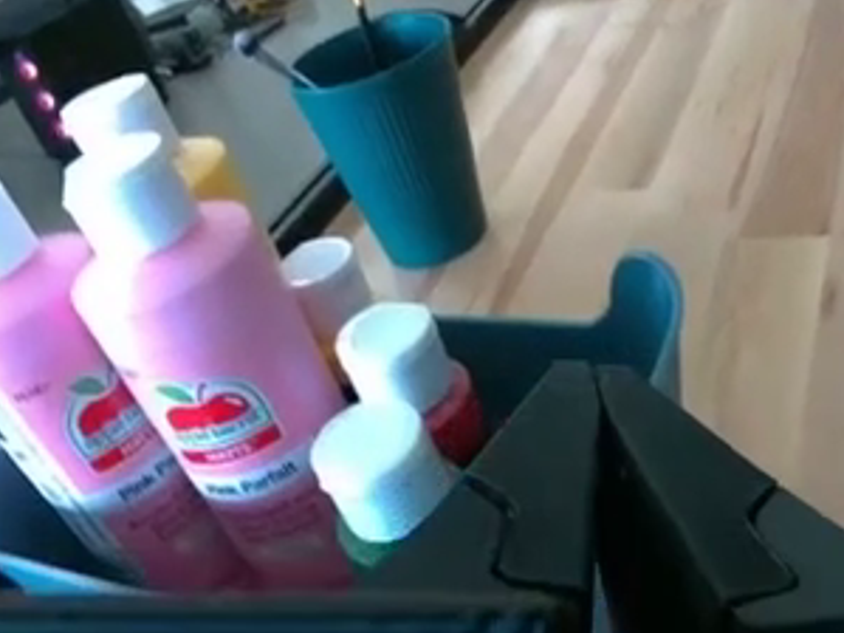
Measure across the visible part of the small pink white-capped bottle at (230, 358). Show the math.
True span ≈ 4.5 cm
Endpoints: (150, 413), (299, 312)
Span in the image = √((299 − 150)² + (413 − 312)²) = 180 px
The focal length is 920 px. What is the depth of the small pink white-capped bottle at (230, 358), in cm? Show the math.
Distance = focal length × true span / span in the image = 920 × 4.5 / 180 = 23.0 cm
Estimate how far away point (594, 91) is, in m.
0.578
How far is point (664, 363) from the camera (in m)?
0.237
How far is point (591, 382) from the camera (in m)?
0.100
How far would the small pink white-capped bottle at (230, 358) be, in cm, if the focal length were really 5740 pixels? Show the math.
Distance = focal length × true span / span in the image = 5740 × 4.5 / 180 = 143.5 cm
